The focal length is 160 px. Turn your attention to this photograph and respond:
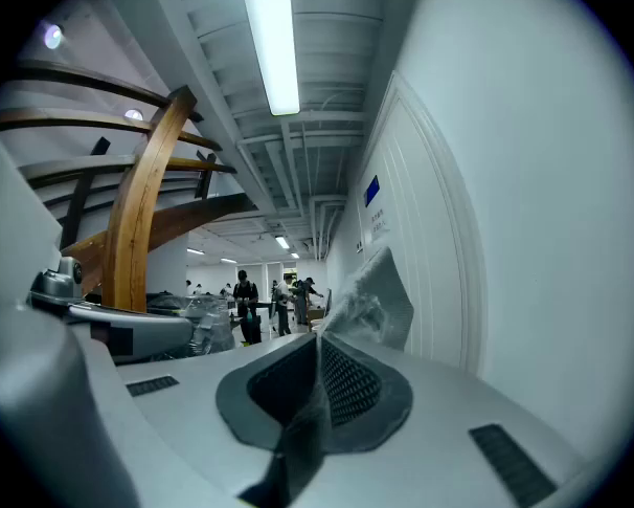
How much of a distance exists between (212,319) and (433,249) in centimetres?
144.7

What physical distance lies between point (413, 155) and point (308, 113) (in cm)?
82.7

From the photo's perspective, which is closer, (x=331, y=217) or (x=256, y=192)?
(x=256, y=192)

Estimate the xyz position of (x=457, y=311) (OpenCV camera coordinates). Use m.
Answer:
(0.476, 0.195, 0.412)

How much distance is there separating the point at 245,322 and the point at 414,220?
287.3cm

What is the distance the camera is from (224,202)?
1.39 meters

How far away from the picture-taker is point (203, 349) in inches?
35.12

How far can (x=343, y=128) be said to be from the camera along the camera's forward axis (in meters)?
1.17

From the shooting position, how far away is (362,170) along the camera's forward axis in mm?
1232

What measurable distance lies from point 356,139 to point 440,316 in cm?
143.4

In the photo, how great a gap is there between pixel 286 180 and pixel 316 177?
36.0cm

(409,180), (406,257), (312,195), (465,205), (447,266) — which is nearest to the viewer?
(465,205)

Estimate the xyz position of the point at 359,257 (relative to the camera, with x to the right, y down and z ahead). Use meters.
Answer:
(0.448, 0.033, 1.642)

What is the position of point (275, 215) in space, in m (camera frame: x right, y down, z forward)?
(-0.705, -0.660, 2.618)

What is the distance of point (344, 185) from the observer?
6.600ft

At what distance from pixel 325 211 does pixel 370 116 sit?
1553mm

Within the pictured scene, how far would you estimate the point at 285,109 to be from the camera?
803mm

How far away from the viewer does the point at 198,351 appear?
854 mm

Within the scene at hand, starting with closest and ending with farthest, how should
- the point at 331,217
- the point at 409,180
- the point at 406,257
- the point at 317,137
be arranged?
the point at 409,180
the point at 406,257
the point at 317,137
the point at 331,217

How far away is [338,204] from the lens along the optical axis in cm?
218.0

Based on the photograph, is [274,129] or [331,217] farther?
[331,217]

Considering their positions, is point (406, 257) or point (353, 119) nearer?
point (406, 257)

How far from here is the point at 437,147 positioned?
16.77 inches
